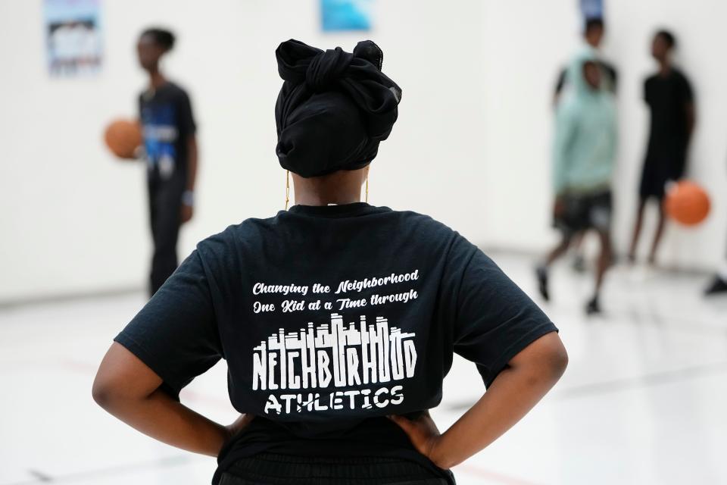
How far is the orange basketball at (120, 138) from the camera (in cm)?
708.6
